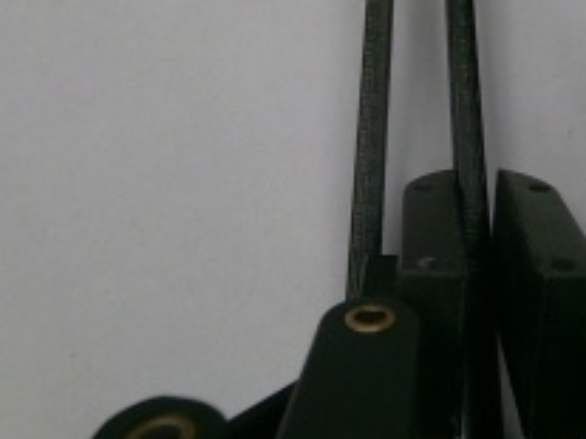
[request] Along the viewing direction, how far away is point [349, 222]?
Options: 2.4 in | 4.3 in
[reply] 4.3 in
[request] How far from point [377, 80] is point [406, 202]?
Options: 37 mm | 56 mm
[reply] 37 mm
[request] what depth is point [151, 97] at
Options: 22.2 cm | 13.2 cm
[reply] 13.2 cm
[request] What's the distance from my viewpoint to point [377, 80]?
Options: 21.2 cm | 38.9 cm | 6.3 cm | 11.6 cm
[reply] 11.6 cm
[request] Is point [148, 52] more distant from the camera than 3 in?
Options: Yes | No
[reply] Yes
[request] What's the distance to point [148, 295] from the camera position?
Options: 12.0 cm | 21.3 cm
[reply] 12.0 cm
